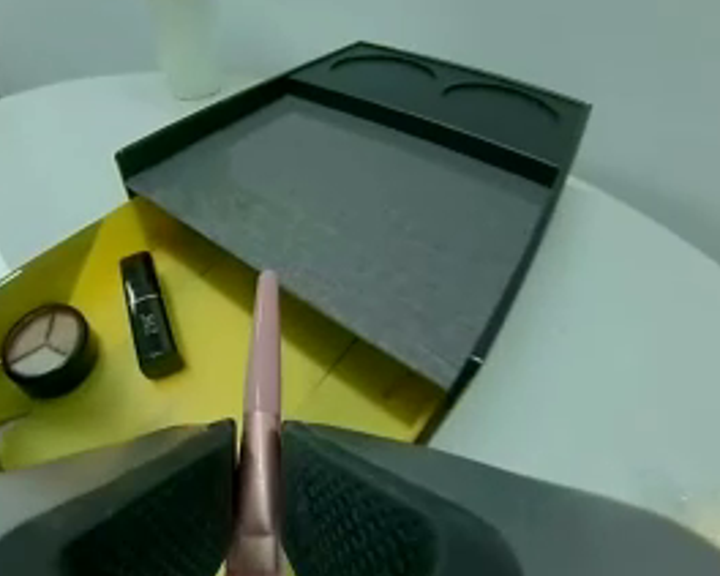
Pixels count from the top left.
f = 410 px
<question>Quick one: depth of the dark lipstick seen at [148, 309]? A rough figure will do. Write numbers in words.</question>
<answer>seven inches</answer>
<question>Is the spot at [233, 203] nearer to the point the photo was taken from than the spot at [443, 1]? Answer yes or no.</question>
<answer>yes</answer>
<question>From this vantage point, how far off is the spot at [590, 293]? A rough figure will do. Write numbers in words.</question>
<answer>ten inches</answer>
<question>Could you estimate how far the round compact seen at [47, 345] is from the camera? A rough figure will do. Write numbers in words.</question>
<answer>seven inches</answer>
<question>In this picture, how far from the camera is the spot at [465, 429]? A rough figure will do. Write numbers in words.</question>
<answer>eight inches</answer>
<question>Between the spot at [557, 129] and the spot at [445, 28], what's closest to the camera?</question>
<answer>the spot at [557, 129]</answer>
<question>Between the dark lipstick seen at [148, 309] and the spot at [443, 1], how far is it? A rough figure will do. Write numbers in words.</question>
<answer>fourteen inches</answer>
